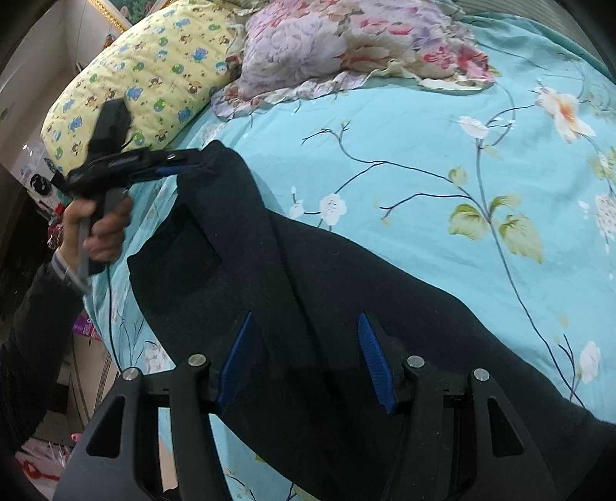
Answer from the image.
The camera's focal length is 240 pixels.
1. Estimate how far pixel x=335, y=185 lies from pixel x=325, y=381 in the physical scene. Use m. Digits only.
0.162
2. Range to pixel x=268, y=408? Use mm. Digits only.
136
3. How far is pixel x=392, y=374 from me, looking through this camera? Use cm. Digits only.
7.0
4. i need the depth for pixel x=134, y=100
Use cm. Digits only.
29.2
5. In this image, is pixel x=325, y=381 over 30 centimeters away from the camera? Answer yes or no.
no
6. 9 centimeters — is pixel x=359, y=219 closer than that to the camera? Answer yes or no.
no
